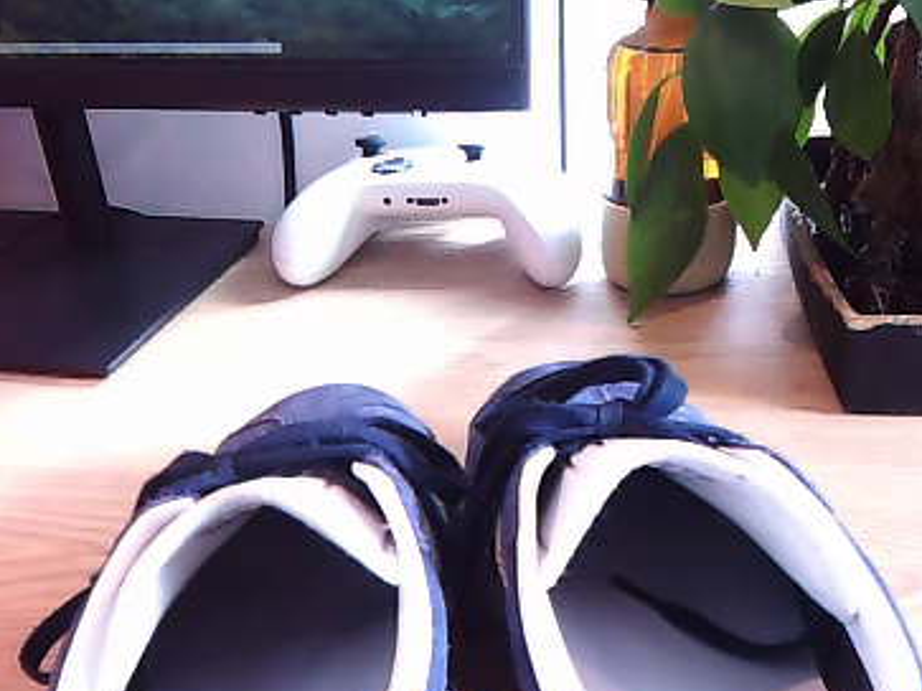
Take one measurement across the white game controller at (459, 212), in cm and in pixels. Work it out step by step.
Real size: about 14.4 cm
Edges: (285, 212), (570, 212)
Size in the image = 570 - 285 = 285 px
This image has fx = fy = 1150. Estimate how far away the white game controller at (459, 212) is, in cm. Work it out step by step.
Distance from the camera = focal length * real size / size in the image = 1150 * 14.4 / 285 = 58.1 cm
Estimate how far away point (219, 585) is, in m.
0.265
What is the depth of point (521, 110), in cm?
44.2
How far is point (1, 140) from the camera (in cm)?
68.2
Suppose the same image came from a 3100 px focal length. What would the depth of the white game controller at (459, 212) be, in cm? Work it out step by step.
Distance from the camera = focal length * real size / size in the image = 3100 * 14.4 / 285 = 156.6 cm
